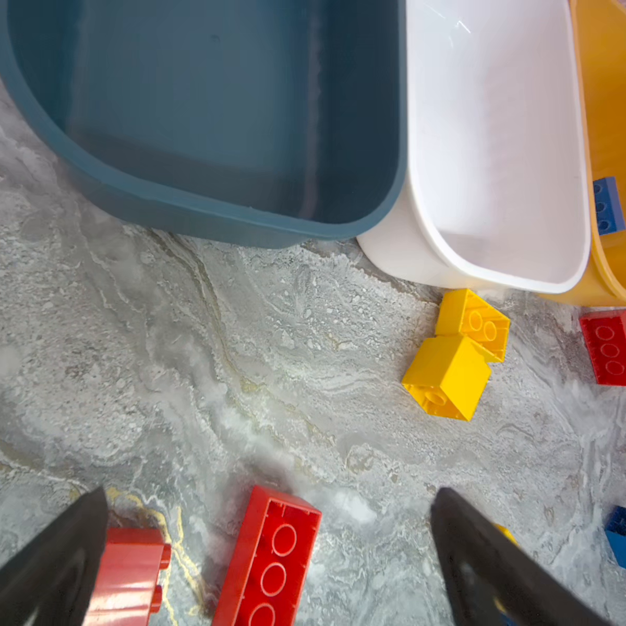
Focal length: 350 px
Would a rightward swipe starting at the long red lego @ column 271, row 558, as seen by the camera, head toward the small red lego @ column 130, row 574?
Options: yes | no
no
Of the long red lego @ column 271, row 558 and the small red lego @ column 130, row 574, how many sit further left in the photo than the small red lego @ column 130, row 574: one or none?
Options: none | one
none
